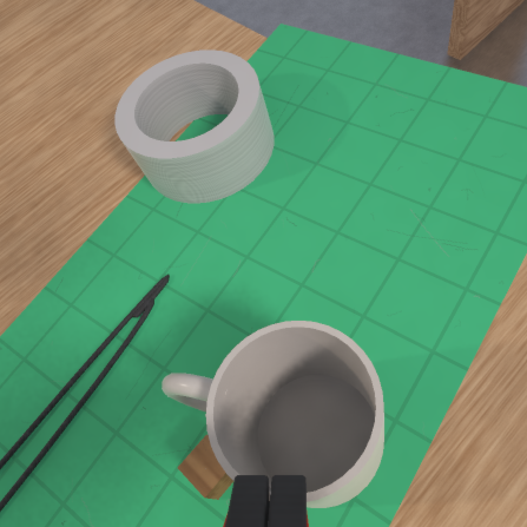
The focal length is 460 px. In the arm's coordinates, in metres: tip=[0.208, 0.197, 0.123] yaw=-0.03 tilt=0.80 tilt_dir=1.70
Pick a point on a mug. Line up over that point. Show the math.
Mug: pixel (294, 409)
Going straight down, the gripper lands at: (286, 496)
Error right in the picture ~ -0.010 m
Error up in the picture ~ 0.047 m
Picture right, in the arm's axes = (cos(yaw), sin(yaw)) = (cos(-0.03), sin(-0.03)) = (1.000, -0.030)
Picture up, in the arm's axes = (-sin(yaw), cos(yaw)) = (0.030, 1.000)
Move = error right * picture right + error up * picture up = -0.010 * (1.000, -0.030) + 0.047 * (0.030, 1.000) = (-0.009, 0.047) m
Goal = tip + move = (0.208, 0.197) + (-0.009, 0.047) = (0.199, 0.244) m
Distance to move = sqrt((-0.009)**2 + 0.047**2) = 0.048 m
Lined up already (within 0.02 m)? 0.048 >= 0.02, so no
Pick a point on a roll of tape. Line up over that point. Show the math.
Roll of tape: pixel (190, 100)
Going straight down, the gripper lands at: (286, 496)
Error right in the picture ~ -0.094 m
Error up in the picture ~ 0.287 m
Picture right, in the arm's axes = (cos(yaw), sin(yaw)) = (cos(-0.03), sin(-0.03)) = (1.000, -0.030)
Picture up, in the arm's axes = (-sin(yaw), cos(yaw)) = (0.030, 1.000)
Move = error right * picture right + error up * picture up = -0.094 * (1.000, -0.030) + 0.287 * (0.030, 1.000) = (-0.085, 0.290) m
Goal = tip + move = (0.208, 0.197) + (-0.085, 0.290) = (0.123, 0.487) m
Distance to move = sqrt((-0.085)**2 + 0.290**2) = 0.302 m
Lined up already (within 0.02 m)? 0.302 >= 0.02, so no
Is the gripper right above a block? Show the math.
Block: pixel (205, 470)
Going straight down, the gripper lands at: (286, 496)
Error right in the picture ~ -0.051 m
Error up in the picture ~ 0.013 m
Picture right, in the arm's axes = (cos(yaw), sin(yaw)) = (cos(-0.03), sin(-0.03)) = (1.000, -0.030)
Picture up, in the arm's axes = (-sin(yaw), cos(yaw)) = (0.030, 1.000)
Move = error right * picture right + error up * picture up = -0.051 * (1.000, -0.030) + 0.013 * (0.030, 1.000) = (-0.051, 0.015) m
Goal = tip + move = (0.208, 0.197) + (-0.051, 0.015) = (0.157, 0.212) m
Distance to move = sqrt((-0.051)**2 + 0.015**2) = 0.053 m
Lined up (within 0.02 m)? 0.053 >= 0.02, so no
